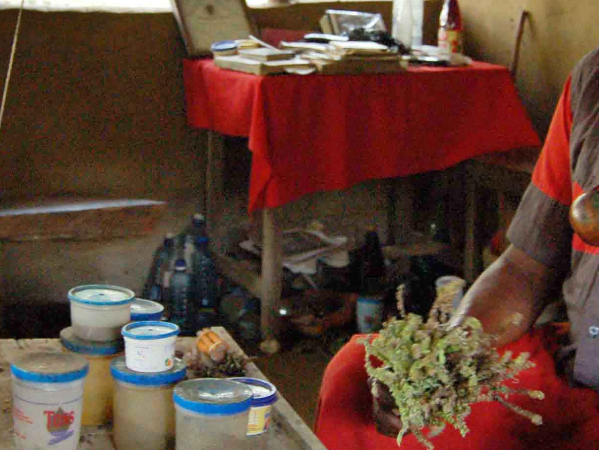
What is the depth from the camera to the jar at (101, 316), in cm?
135.9
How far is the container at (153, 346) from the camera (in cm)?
123.3
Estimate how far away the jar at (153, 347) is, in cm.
123.3
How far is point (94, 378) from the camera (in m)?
1.312
